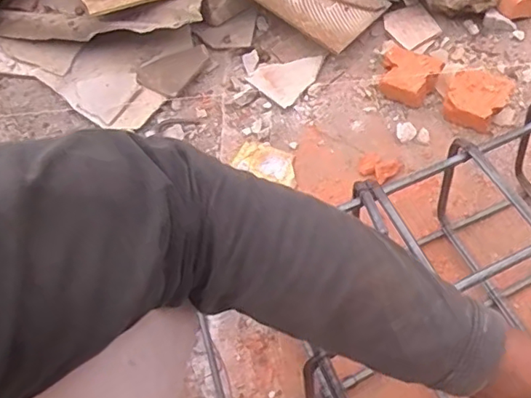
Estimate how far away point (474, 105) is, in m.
0.80
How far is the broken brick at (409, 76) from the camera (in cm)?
87.2
